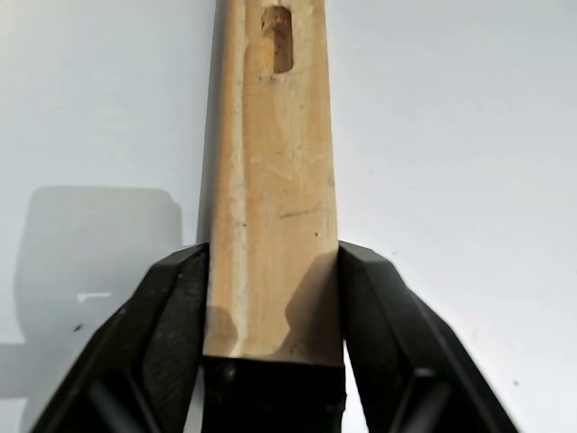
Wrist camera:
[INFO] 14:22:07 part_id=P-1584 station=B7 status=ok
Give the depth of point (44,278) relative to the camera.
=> 9.7 cm.
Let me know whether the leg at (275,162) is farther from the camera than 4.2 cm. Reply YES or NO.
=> YES.
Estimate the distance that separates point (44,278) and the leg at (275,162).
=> 9.2 cm.
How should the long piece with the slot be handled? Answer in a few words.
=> grip firmly by both sides
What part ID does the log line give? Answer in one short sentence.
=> The part ID is P-1584.
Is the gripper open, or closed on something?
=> closed on something
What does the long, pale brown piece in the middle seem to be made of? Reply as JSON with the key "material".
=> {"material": "wood"}
